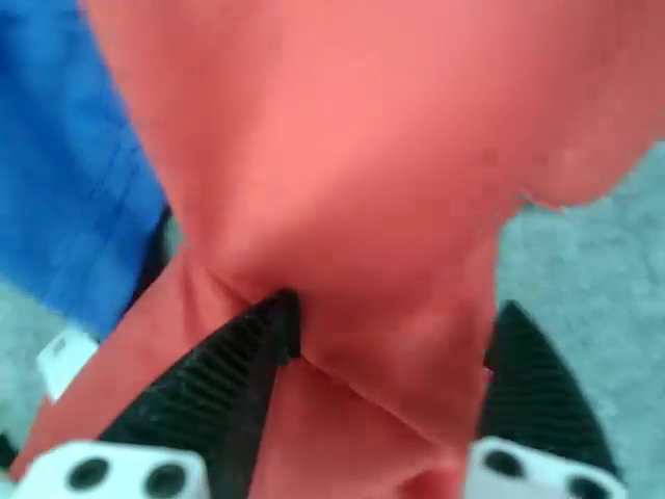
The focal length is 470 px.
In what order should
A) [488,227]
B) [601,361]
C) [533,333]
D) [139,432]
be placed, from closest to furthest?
[139,432] → [533,333] → [488,227] → [601,361]

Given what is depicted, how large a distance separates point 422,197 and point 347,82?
3.4 centimetres

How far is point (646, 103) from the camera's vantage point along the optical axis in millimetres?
114

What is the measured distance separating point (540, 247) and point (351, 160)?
0.061 meters

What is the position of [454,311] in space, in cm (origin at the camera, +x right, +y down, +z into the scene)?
(3.7, 2.0, 13.7)

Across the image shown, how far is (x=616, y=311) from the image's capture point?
14.3 centimetres

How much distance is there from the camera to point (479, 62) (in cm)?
10.9

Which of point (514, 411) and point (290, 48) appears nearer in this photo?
point (514, 411)

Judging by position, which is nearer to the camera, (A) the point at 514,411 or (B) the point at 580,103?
(A) the point at 514,411

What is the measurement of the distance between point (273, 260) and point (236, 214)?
16 mm

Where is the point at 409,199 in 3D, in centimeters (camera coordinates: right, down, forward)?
(2.1, -1.1, 12.0)

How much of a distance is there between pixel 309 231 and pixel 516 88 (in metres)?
0.061

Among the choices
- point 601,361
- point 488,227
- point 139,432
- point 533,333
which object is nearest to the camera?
point 139,432

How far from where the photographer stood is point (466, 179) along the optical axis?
11.9cm

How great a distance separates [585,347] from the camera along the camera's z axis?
0.150m

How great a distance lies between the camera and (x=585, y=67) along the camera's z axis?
0.111 meters

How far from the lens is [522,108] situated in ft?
0.369

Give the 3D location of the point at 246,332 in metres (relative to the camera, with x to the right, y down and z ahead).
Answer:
(-0.019, 0.021, 0.111)

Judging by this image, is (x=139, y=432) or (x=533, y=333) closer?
(x=139, y=432)

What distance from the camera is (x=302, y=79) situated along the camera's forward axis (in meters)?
0.116

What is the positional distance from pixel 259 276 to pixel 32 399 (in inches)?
4.00

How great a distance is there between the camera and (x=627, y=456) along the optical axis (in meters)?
0.172

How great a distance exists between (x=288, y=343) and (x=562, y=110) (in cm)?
8.9
